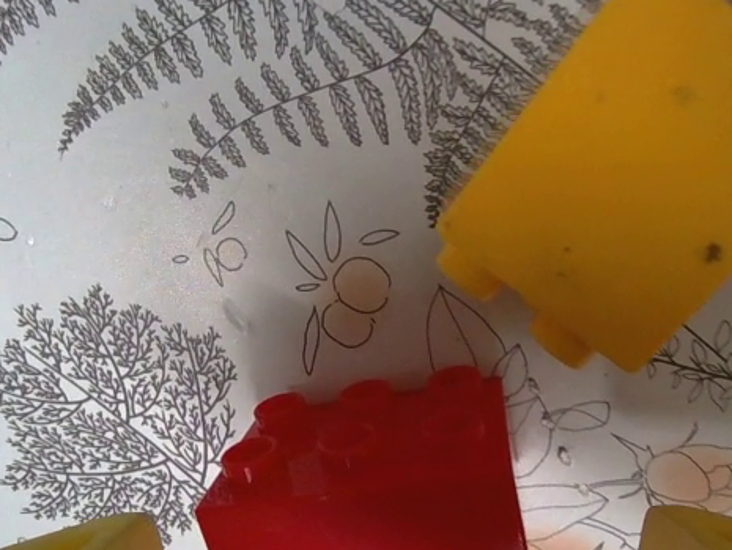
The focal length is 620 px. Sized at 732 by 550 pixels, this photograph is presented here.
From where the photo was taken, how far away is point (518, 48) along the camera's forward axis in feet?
0.32

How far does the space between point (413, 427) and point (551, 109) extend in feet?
0.17

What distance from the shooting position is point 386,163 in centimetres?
10.5

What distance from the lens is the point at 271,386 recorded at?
4.69 inches

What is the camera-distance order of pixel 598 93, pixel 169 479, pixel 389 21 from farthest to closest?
pixel 169 479 → pixel 389 21 → pixel 598 93

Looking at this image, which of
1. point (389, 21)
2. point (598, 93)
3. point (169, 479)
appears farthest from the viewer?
point (169, 479)

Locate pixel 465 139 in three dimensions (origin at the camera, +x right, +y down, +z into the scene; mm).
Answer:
(16, -22, 102)

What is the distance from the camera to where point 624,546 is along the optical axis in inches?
4.57

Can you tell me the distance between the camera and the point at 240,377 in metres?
0.12

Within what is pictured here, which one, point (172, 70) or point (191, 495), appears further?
point (191, 495)

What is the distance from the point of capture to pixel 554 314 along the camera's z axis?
75 mm

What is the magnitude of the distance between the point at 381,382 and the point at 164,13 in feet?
0.24

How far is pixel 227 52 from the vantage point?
104mm

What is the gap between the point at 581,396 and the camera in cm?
11.0

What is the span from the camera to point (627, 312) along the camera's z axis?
0.07m

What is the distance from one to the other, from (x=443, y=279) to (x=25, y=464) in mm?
99

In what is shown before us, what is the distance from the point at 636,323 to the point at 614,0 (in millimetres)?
37

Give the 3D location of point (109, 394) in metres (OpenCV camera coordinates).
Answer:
(-0.052, 0.024, 0.125)

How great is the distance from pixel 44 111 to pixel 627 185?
0.10 meters

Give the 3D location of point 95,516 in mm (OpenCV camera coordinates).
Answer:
(-59, 53, 134)

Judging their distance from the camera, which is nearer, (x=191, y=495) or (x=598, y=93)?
(x=598, y=93)

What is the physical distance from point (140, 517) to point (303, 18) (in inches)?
3.17
